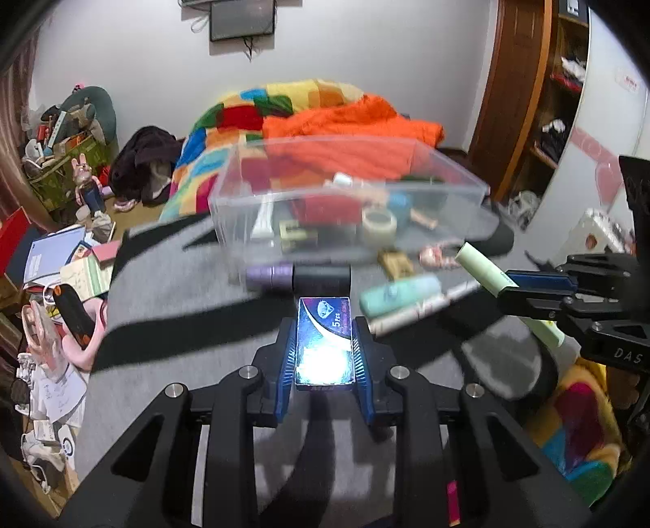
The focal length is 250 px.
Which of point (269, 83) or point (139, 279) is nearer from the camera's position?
point (139, 279)

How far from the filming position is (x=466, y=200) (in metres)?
0.211

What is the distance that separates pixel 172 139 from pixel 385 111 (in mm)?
811

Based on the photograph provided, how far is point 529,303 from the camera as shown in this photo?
10.9 centimetres

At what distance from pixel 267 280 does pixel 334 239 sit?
0.067 m

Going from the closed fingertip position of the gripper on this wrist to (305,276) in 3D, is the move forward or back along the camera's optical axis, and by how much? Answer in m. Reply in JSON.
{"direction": "forward", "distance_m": 0.055}

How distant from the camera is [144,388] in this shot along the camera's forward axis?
12.2 centimetres

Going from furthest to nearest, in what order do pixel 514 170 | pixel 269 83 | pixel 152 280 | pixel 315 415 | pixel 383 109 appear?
pixel 269 83, pixel 514 170, pixel 383 109, pixel 152 280, pixel 315 415

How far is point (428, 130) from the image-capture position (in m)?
0.558

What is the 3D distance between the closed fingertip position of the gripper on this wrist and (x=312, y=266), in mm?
68

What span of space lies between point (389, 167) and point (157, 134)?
90.8cm

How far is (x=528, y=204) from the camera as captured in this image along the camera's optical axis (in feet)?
3.848

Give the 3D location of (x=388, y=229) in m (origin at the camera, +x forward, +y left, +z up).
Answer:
(0.217, -0.056, 0.029)

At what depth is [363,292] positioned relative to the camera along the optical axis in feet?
0.625

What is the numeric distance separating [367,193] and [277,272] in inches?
3.61

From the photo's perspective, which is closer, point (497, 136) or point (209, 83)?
point (209, 83)

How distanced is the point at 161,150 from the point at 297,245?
0.835 metres

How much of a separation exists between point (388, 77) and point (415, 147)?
1.730 metres

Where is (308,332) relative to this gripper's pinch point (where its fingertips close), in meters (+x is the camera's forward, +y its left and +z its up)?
(-0.014, 0.008, 0.001)

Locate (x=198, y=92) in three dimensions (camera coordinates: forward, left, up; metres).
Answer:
(1.205, 0.832, 1.115)

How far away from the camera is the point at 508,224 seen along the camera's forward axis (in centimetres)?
30.7

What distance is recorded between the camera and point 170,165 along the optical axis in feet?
2.399

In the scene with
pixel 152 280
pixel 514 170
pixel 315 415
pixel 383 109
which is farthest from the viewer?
pixel 514 170

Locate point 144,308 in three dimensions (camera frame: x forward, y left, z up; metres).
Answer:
(0.168, 0.153, -0.039)

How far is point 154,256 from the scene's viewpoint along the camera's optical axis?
22.0 centimetres

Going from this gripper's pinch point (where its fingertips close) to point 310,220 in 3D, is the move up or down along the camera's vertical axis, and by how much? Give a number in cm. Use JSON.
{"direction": "up", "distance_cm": 6.7}

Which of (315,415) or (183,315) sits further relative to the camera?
(183,315)
